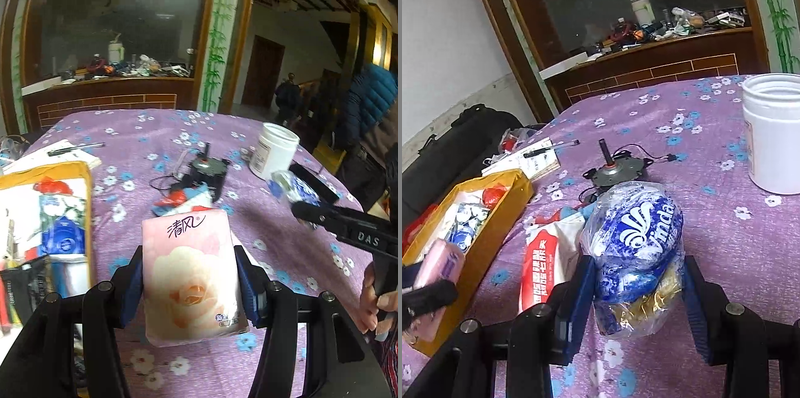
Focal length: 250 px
> The point at (546, 338) is how far from the point at (752, 65), in meters? Answer in JSON.
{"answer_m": 1.187}
> Estimate depth: the point at (625, 373). (Unit: meters) Answer in JSON.
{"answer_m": 0.147}
> What depth does the camera see the point at (537, 39) at, in meters? Answer in JSON.
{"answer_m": 1.314}
> Depth reading at the point at (578, 326), in meters? Answer in JSON.
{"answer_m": 0.080}
> The point at (546, 338) closer than 0.03 m to the lens? Answer in JSON.
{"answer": false}
